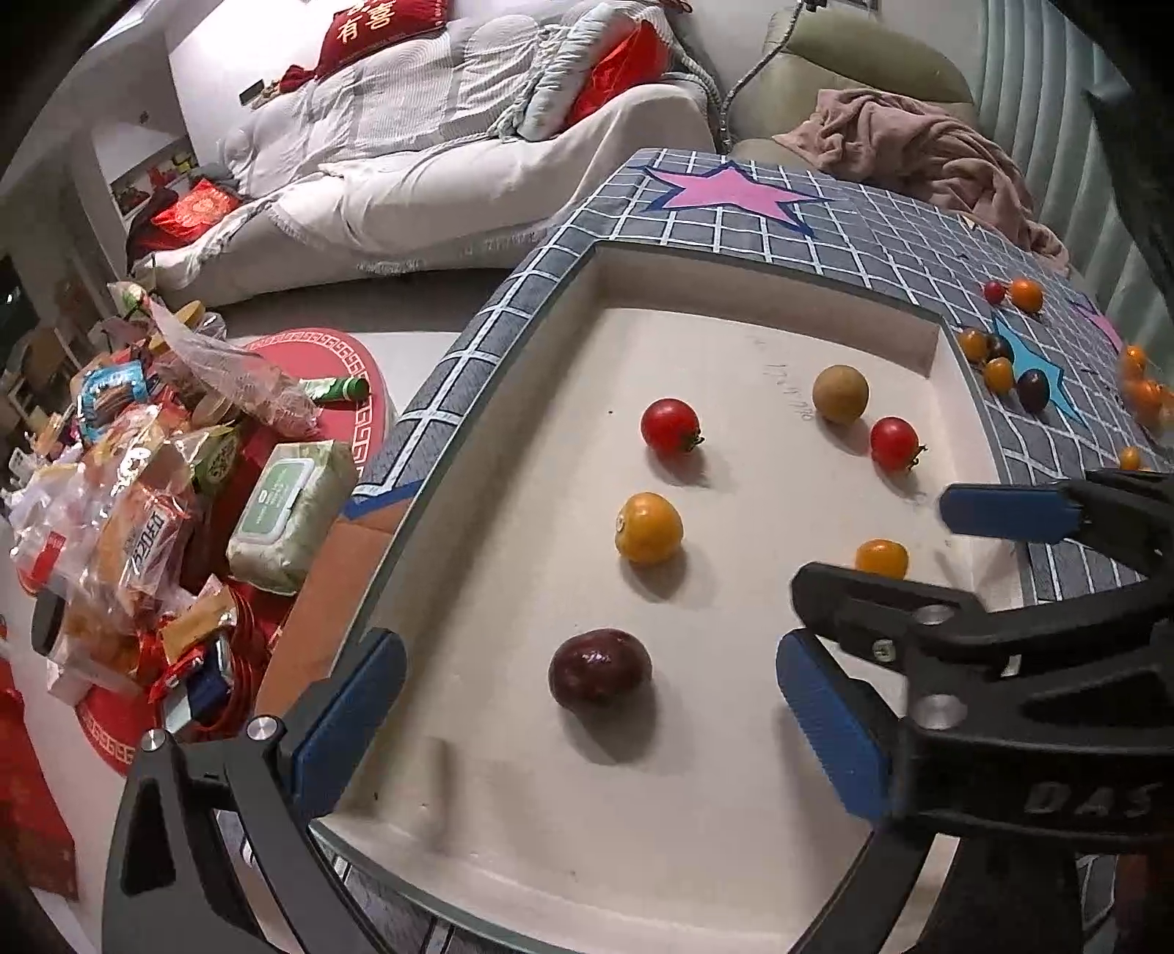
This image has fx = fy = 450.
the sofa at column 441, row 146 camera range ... 983mm
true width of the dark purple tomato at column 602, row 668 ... 28mm
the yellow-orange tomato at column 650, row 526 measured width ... 22mm
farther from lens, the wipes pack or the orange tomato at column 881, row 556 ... The wipes pack
